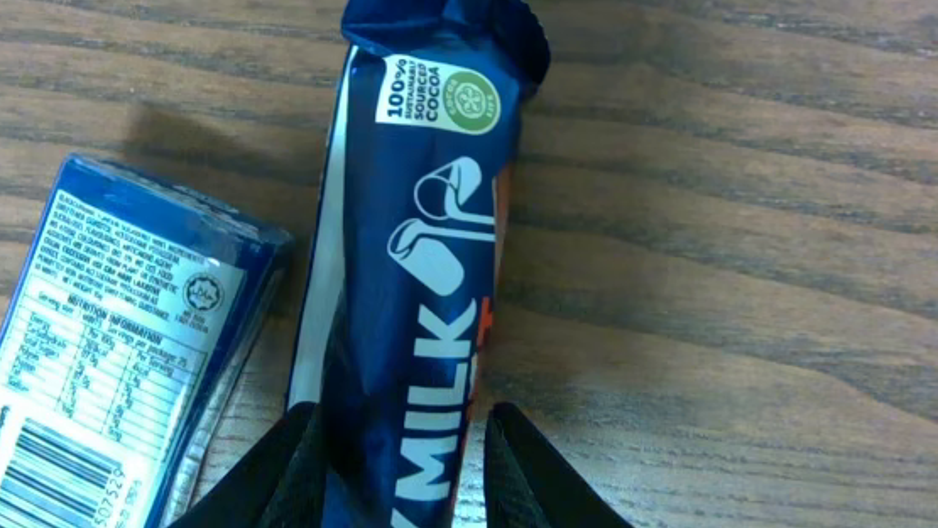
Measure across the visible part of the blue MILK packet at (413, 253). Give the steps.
Physical span ≈ 2.9 cm
Opposite edges: (316, 233), (496, 271)
Span in pixels = sqrt((496 - 316)^2 + (271 - 233)^2) = 184 px
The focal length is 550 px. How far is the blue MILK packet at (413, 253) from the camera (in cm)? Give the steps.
Depth = focal length * physical span / span in pixels = 550 * 2.9 / 184 = 8.7 cm
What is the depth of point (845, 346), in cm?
10.3
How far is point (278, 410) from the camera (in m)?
0.11
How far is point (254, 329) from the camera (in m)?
0.10
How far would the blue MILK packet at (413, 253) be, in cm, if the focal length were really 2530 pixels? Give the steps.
Depth = focal length * physical span / span in pixels = 2530 * 2.9 / 184 = 39.9 cm
